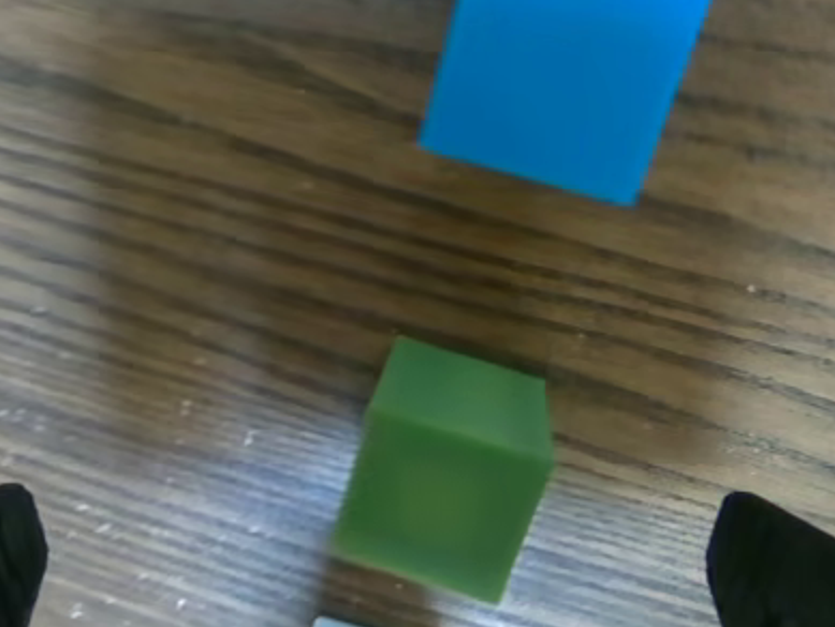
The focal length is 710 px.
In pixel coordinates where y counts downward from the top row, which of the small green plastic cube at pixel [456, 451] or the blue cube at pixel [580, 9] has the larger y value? The small green plastic cube
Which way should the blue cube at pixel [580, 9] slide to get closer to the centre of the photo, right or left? Left
